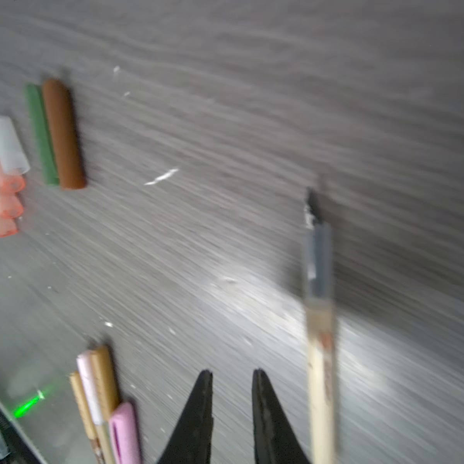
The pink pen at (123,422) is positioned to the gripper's left.
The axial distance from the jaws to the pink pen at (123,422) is 49 millimeters.
